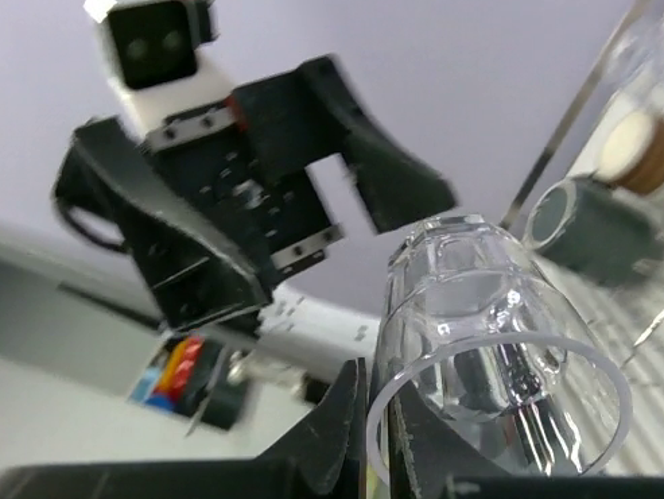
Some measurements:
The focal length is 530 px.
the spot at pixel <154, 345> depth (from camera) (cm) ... 337.2
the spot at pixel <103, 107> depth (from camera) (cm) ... 78.2
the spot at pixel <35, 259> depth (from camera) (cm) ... 87.7
